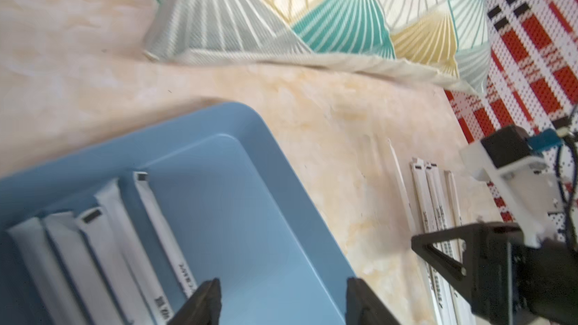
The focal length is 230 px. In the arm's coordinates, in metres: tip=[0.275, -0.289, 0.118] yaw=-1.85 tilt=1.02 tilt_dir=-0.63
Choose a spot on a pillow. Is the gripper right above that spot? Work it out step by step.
Pillow: at (387, 15)
Where the gripper would land: (214, 288)
Error right in the image ~ 0.097 m
Error up in the image ~ 0.208 m
Image right, in the arm's axes = (cos(yaw), sin(yaw)) = (cos(-1.85), sin(-1.85)) = (-0.276, -0.961)
Image up, in the arm's axes = (-sin(yaw), cos(yaw)) = (0.961, -0.276)
Move = error right * image right + error up * image up = 0.097 * (-0.276, -0.961) + 0.208 * (0.961, -0.276) = (0.173, -0.151) m
Target = tip + move = (0.275, -0.289) + (0.173, -0.151) = (0.448, -0.440) m
Distance to move = sqrt(0.173**2 + (-0.151)**2) = 0.230 m
Lined up (within 0.02 m)? 0.230 >= 0.02, so no
